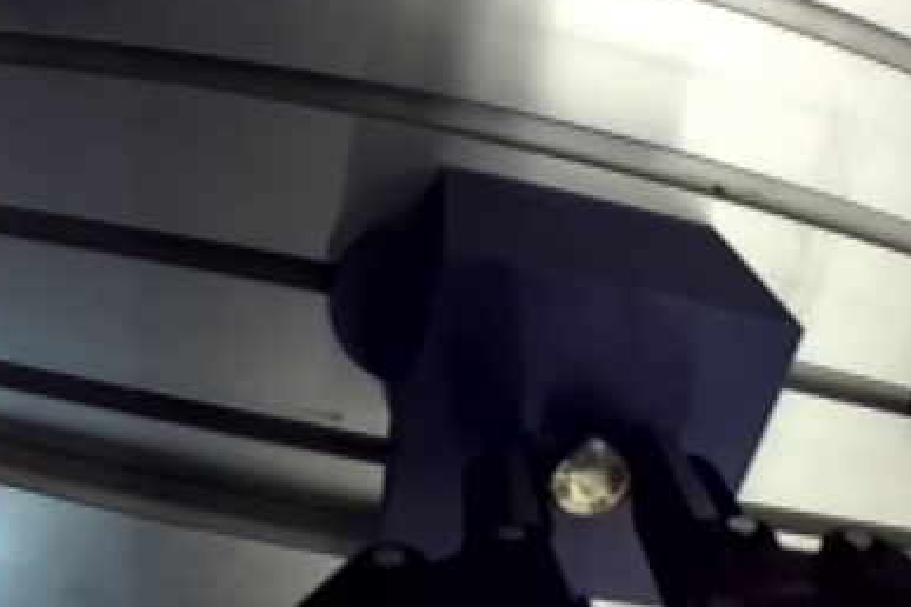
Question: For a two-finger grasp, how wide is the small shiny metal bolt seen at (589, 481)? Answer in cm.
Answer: 1.5 cm

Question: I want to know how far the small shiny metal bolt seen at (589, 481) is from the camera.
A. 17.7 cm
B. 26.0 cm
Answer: A.

